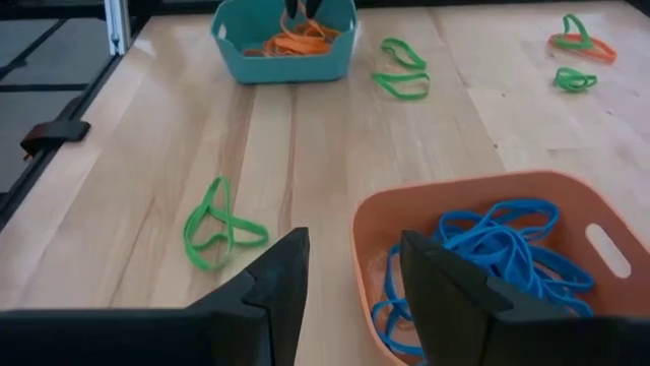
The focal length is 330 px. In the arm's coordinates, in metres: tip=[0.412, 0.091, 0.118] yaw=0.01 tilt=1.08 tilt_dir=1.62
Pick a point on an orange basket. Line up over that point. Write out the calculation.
Orange basket: pixel (371, 220)
Going straight down, the gripper lands at: (359, 316)
Error right in the picture ~ 0.012 m
Error up in the picture ~ 0.064 m
Picture right, in the arm's axes = (cos(yaw), sin(yaw)) = (cos(0.01), sin(0.01)) = (1.000, 0.010)
Picture up, in the arm's axes = (-sin(yaw), cos(yaw)) = (-0.010, 1.000)
Move = error right * picture right + error up * picture up = 0.012 * (1.000, 0.010) + 0.064 * (-0.010, 1.000) = (0.011, 0.064) m
Goal = tip + move = (0.412, 0.091) + (0.011, 0.064) = (0.423, 0.155) m
Length of the move = sqrt(0.011**2 + 0.064**2) = 0.065 m
Lined up already (within 0.02 m)? 0.065 >= 0.02, so no
